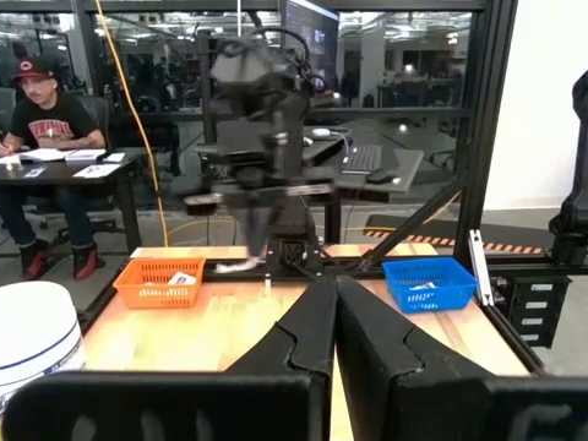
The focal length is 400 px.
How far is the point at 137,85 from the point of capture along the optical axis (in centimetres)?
324.9

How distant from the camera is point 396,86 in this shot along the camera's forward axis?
3.359 metres

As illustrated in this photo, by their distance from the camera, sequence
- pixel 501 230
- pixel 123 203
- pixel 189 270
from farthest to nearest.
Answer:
pixel 123 203 > pixel 501 230 > pixel 189 270

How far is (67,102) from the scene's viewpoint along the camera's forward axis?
7.457 ft

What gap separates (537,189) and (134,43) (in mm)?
3484

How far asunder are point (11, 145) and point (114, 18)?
1.454 meters

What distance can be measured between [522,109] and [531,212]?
857mm

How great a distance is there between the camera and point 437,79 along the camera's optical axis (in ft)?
10.947

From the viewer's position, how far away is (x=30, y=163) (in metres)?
2.123

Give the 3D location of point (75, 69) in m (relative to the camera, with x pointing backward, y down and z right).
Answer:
(-3.095, -1.179, -1.703)

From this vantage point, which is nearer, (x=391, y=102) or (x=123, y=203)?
(x=123, y=203)

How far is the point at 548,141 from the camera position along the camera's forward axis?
3116mm

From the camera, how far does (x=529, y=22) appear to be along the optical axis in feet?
9.266

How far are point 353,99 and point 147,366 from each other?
3.152 meters

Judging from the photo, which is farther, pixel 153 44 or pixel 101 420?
pixel 153 44

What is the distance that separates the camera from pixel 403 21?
3.190 meters

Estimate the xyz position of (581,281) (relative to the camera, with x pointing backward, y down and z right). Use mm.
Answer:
(-2334, 364, 1726)

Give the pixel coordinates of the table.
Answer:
[48,174]
